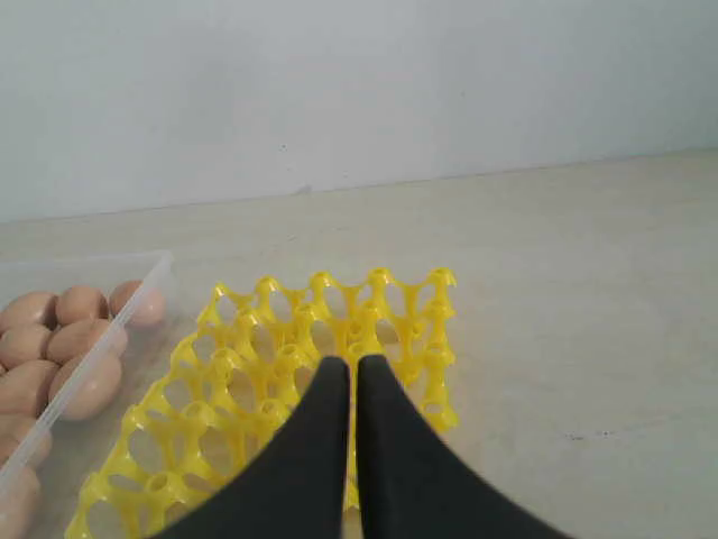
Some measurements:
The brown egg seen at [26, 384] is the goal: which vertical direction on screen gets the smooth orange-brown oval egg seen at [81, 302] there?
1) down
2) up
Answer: 1) down
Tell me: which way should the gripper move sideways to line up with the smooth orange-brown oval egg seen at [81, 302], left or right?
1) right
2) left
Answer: 2) left
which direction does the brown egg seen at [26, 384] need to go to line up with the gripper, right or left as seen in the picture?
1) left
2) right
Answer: 2) right
